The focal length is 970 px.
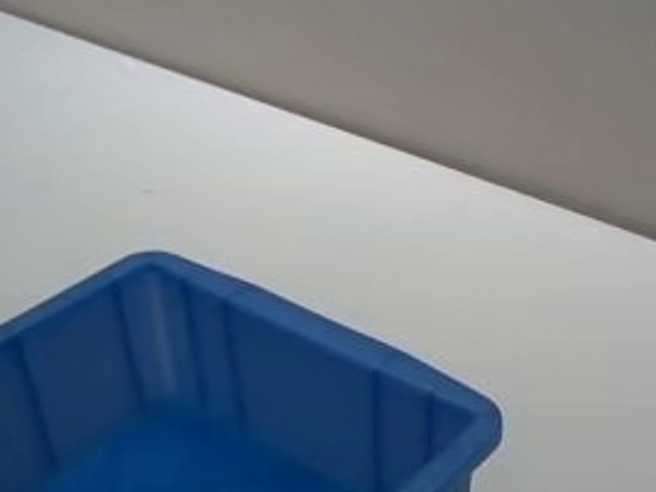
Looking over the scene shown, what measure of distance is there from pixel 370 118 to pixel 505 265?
0.594ft

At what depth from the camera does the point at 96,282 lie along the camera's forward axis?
0.393 metres

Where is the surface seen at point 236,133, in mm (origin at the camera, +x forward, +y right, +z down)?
(672, -60, -75)

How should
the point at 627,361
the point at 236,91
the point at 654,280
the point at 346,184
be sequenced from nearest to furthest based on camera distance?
the point at 627,361
the point at 654,280
the point at 346,184
the point at 236,91

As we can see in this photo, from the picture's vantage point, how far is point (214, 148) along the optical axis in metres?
0.655

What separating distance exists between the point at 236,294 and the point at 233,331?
0.62 inches

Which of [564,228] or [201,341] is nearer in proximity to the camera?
[201,341]

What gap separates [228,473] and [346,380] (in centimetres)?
7.4

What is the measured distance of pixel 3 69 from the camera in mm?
775

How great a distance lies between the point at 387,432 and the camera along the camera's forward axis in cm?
34.9

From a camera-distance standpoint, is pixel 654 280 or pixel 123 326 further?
pixel 654 280

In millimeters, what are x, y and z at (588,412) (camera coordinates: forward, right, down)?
(417, 116, 74)

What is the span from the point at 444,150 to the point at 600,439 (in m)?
0.273

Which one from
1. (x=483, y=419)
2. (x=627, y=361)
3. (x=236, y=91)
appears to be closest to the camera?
(x=483, y=419)

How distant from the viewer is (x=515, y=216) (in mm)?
567

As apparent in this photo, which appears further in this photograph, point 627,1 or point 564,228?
point 564,228

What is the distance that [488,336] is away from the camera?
0.469 m

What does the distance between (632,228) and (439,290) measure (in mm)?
135

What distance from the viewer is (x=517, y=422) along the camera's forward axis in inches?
16.27

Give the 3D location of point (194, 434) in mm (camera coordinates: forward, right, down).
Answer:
(412, -56, 80)

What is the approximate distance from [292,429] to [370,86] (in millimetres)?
320

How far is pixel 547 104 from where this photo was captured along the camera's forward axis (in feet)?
1.843

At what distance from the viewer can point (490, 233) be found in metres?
0.552
